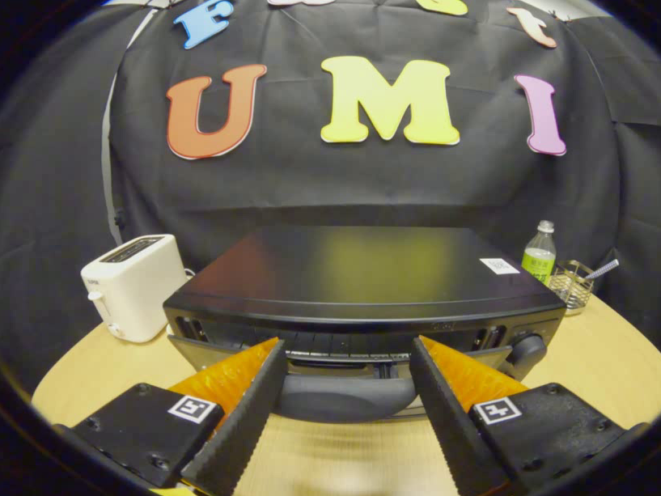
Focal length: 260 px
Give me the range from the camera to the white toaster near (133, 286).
Maybe 13.1 inches.
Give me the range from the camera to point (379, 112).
Maybe 21.1 inches.
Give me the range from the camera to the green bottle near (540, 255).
Maybe 13.0 inches.
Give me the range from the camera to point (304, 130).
Maybe 22.0 inches.
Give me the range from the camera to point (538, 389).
Maybe 2.3 inches.
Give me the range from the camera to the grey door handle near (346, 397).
Maybe 4.6 inches.
